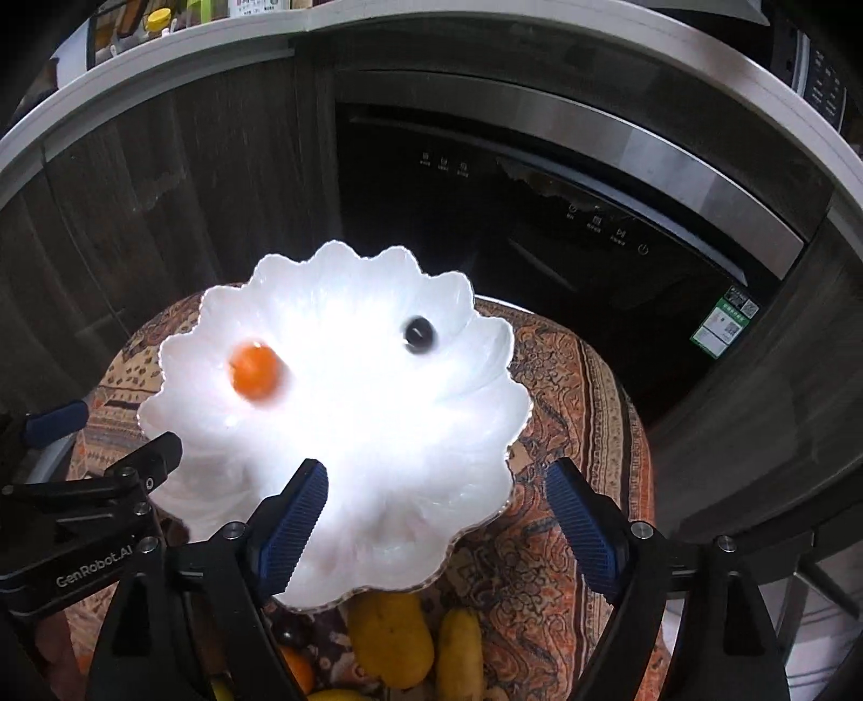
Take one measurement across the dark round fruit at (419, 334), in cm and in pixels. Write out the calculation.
Actual size ≈ 3.3 cm
Opposite edges: (414, 317), (425, 353)
Size in pixels = √((425 − 414)² + (353 − 317)²) = 38 px
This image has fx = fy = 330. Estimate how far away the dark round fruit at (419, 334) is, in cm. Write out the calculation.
Depth = focal length × actual size ÷ size in pixels = 330 × 3.3 ÷ 38 = 28.7 cm
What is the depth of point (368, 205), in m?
0.46
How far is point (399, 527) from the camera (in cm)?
20.0
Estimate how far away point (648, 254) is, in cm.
26.6
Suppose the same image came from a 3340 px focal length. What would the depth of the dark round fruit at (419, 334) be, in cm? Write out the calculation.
Depth = focal length × actual size ÷ size in pixels = 3340 × 3.3 ÷ 38 = 290.1 cm
